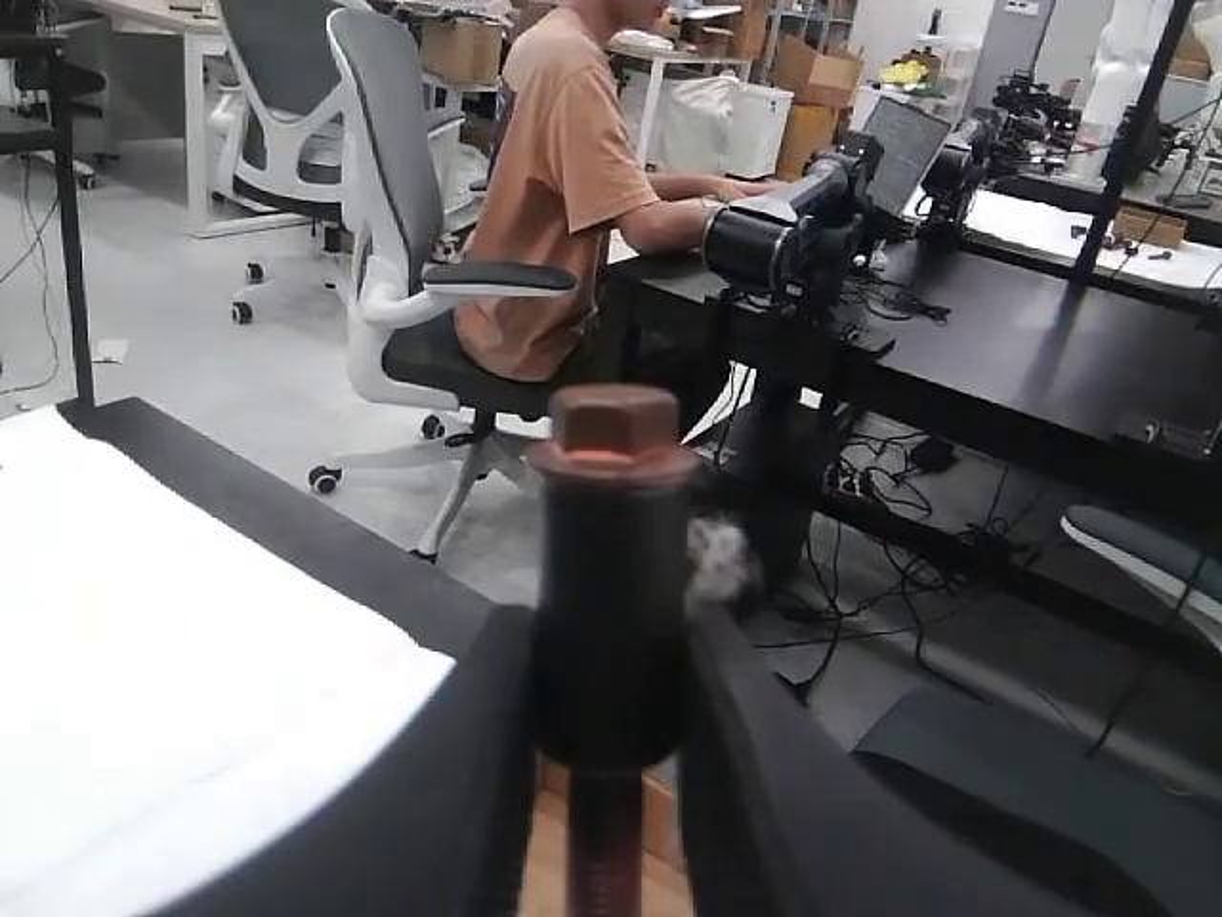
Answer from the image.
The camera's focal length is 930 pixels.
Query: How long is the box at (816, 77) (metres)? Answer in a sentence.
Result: It comes to about 0.54 m.
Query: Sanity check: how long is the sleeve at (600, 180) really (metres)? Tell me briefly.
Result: Best guess, 0.23 m.
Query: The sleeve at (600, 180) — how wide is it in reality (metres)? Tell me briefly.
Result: About 0.15 m across.
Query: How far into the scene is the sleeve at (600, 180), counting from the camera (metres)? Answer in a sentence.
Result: The sleeve at (600, 180) sits about 1.50 m away.
